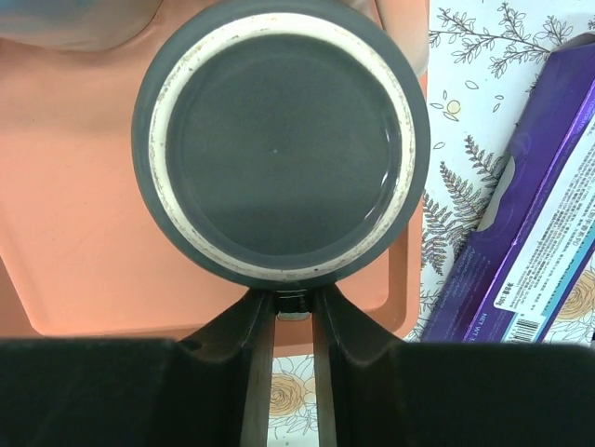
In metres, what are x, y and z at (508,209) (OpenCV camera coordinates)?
(0.111, -0.009, 0.192)

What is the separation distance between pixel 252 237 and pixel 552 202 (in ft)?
0.52

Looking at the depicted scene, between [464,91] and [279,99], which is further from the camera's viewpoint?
[464,91]

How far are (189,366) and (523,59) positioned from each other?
0.23m

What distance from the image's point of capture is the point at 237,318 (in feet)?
0.30

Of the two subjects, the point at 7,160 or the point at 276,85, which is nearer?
the point at 276,85

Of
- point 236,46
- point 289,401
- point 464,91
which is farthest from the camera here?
point 289,401

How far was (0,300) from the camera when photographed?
7.44 inches

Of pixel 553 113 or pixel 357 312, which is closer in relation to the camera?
pixel 357 312

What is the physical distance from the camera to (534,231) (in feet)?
0.60

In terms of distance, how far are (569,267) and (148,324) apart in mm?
234

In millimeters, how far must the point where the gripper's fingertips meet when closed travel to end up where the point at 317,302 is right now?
45

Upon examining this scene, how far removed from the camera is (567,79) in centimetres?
17.5

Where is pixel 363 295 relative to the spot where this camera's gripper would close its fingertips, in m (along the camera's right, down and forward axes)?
(0.040, 0.021, 0.067)

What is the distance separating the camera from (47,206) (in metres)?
0.18

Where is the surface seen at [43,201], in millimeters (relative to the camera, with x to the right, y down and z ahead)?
(-130, -13, 184)

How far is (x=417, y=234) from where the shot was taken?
0.595 feet

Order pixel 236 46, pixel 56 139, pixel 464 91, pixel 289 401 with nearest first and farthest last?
pixel 236 46
pixel 56 139
pixel 464 91
pixel 289 401

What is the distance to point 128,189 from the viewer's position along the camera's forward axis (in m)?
0.18

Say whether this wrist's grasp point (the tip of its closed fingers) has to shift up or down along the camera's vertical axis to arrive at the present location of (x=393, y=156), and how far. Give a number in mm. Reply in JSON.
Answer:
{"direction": "up", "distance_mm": 38}

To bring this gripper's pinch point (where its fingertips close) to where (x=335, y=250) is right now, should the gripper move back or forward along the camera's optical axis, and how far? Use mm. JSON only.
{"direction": "back", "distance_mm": 44}

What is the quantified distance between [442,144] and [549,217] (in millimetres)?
65

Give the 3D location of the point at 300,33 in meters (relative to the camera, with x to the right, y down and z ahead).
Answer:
(0.001, -0.046, 0.087)

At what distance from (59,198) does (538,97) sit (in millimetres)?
255

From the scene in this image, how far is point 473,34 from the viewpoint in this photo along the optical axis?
186 mm

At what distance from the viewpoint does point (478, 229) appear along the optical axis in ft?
0.71

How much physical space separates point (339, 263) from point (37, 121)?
161 millimetres
